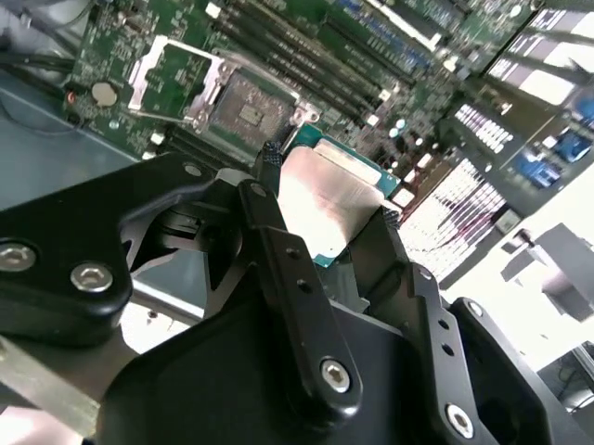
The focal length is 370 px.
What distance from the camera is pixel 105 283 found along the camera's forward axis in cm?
6.3

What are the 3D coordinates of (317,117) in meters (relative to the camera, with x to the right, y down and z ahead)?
(0.020, -0.090, 0.320)

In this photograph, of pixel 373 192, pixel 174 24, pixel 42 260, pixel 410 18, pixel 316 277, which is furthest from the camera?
pixel 174 24

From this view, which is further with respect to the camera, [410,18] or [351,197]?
[410,18]

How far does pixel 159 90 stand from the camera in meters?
0.311

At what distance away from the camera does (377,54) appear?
0.293 meters

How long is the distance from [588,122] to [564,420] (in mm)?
190

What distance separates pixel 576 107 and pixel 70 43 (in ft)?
1.220

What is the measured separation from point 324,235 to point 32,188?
0.210 meters

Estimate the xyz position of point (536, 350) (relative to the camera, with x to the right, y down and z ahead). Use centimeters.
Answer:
(34.2, 18.4, 51.5)

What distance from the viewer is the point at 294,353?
6.3cm

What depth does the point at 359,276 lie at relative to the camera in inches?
5.61

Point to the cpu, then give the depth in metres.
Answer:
[327, 197], 0.143 metres

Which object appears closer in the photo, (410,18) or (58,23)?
(410,18)

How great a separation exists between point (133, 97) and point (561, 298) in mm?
515

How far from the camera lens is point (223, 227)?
106mm

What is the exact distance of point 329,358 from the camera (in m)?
0.065

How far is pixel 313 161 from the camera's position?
134mm
